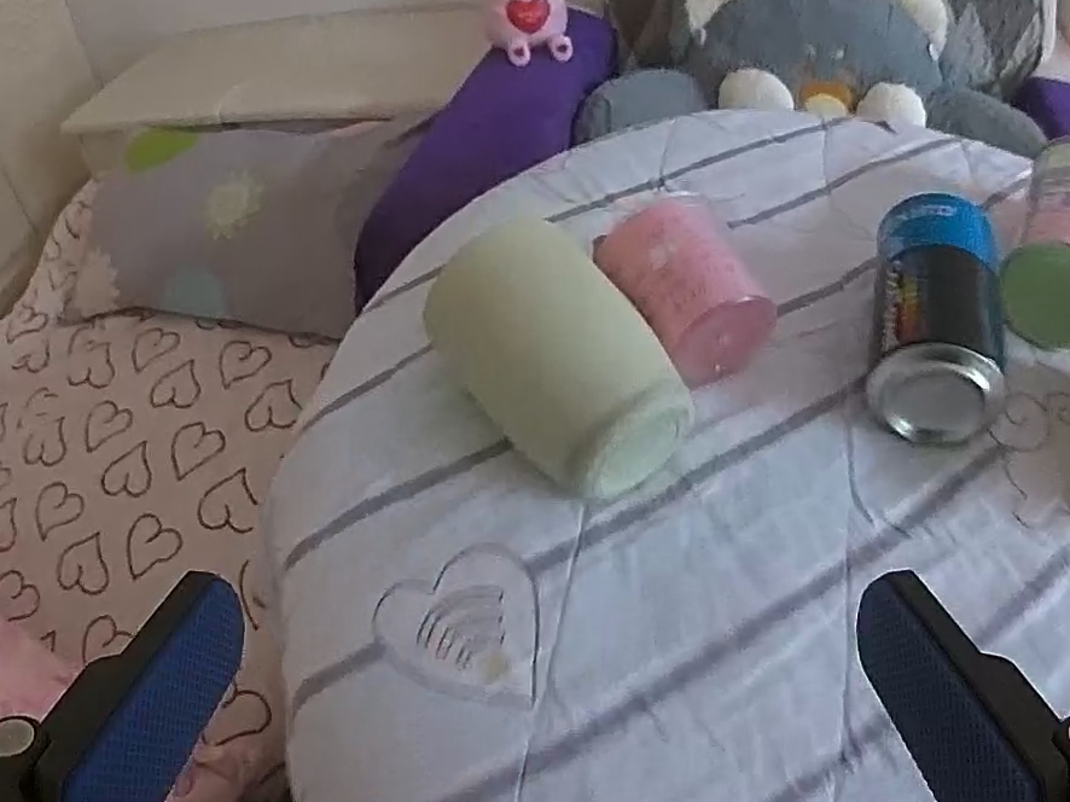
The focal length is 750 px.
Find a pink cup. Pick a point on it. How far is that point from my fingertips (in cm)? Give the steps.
Where the fingertips would meet: at (544, 558), depth ~ 13.1 cm
Pink cup: at (666, 259), depth ~ 31.9 cm
Ahead = object depth - fingertip depth = 31.9 - 13.1 = 18.8 cm
Right of the fingertips ~ 5.2 cm
Down from the fingertips ~ -8.0 cm
Straight-line distance = sqrt(ahead**2 + right**2 + down**2) = sqrt(18.8**2 + 5.2**2 + (-8.0)**2) = 21.1 cm
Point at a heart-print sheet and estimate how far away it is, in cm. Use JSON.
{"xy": [605, 782], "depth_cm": 22.2}
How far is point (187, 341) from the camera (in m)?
1.03
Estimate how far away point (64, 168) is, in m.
1.64
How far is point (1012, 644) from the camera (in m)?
0.23
